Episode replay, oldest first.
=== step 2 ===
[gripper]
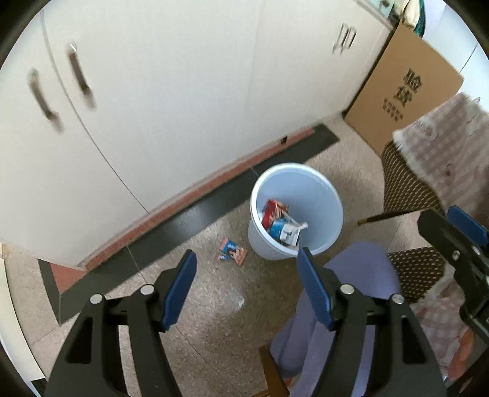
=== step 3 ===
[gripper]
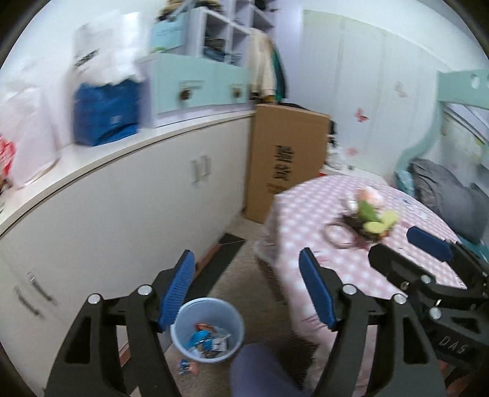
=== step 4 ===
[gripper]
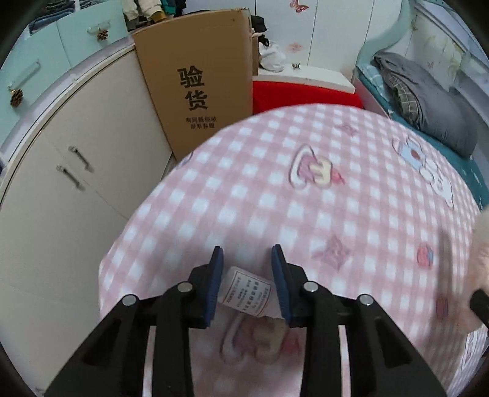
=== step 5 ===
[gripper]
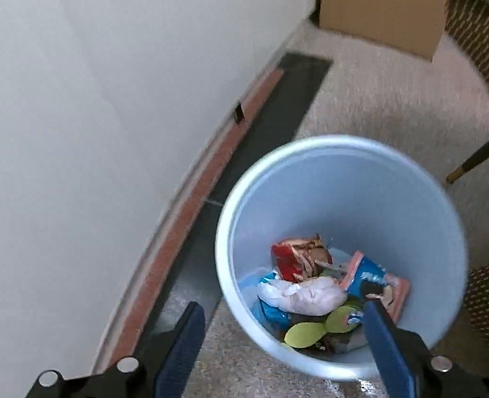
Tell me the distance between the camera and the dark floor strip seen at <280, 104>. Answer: 74.1 centimetres
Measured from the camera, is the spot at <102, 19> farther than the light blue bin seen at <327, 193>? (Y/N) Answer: N
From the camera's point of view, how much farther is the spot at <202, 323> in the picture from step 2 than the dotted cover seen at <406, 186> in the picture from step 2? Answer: 19.4 centimetres
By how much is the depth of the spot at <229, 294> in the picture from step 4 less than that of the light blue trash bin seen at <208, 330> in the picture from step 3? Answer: 53.0 centimetres
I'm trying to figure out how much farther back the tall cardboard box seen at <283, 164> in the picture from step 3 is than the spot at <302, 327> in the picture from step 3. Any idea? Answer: 94.4 centimetres
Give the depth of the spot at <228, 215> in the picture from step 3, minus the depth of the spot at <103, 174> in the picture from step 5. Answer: 88.9 centimetres
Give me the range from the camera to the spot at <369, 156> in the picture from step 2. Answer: 94.8 centimetres
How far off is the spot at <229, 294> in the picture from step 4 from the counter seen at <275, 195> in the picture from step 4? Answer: 8.6 centimetres
